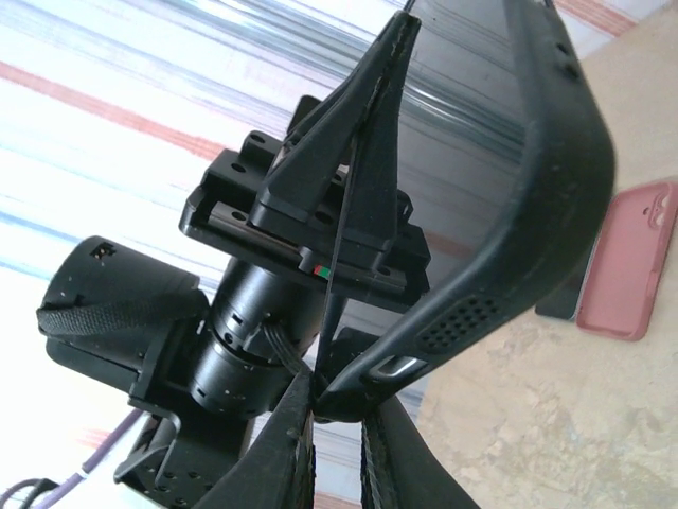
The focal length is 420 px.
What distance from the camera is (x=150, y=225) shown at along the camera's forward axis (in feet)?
2.36

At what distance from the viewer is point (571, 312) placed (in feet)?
1.43

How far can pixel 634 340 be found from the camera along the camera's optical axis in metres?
0.36

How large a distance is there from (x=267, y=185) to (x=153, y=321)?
115mm

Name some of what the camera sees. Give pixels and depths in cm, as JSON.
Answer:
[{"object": "case", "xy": [551, 180], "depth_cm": 4.5}]

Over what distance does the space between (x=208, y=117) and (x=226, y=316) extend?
0.63 meters

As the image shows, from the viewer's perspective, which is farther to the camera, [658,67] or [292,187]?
[658,67]

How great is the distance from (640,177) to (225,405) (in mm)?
449

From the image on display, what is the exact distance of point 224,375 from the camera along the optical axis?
0.682 ft

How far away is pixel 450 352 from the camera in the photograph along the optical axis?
6.2 centimetres

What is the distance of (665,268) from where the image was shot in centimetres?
36.0

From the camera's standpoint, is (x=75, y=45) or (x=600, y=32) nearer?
(x=600, y=32)

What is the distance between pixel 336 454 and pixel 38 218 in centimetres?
65.5

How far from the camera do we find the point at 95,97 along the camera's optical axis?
0.71m

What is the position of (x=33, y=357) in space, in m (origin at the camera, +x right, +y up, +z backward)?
(-0.499, -0.174, -0.680)

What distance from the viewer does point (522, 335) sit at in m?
0.51

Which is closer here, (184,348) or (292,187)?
(292,187)

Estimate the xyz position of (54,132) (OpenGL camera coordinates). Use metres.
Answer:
(-0.476, 0.202, -0.698)
